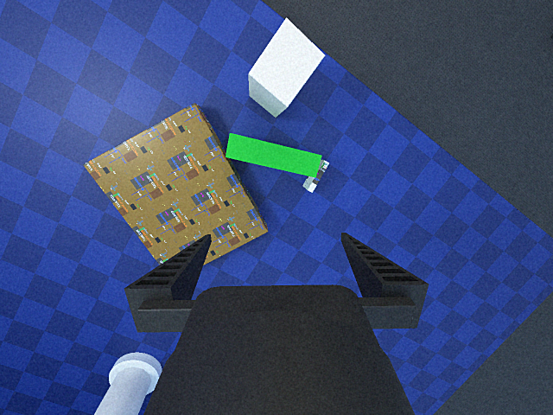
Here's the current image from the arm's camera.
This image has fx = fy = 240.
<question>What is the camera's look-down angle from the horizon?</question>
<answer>roughly 73°</answer>
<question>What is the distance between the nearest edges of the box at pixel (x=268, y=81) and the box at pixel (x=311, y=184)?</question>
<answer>roughly 94 millimeters</answer>
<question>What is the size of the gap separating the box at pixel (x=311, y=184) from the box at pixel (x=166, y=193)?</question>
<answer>roughly 84 millimeters</answer>
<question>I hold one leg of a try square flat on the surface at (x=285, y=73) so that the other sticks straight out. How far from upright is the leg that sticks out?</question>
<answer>roughly 0°</answer>
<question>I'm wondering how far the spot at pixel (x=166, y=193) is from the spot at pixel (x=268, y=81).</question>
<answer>roughly 214 millimeters</answer>
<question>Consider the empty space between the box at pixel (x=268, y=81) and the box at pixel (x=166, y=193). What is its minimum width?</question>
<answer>roughly 72 millimeters</answer>
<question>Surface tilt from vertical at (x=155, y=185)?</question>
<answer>roughly 90°</answer>
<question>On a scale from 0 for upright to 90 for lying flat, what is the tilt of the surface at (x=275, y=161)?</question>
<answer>roughly 90°</answer>
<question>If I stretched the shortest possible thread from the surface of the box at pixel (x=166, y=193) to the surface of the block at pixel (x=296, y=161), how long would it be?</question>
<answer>roughly 5 millimeters</answer>
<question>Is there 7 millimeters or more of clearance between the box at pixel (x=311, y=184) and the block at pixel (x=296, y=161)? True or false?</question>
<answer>true</answer>
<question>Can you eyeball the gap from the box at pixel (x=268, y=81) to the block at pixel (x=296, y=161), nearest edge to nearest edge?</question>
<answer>roughly 38 millimeters</answer>
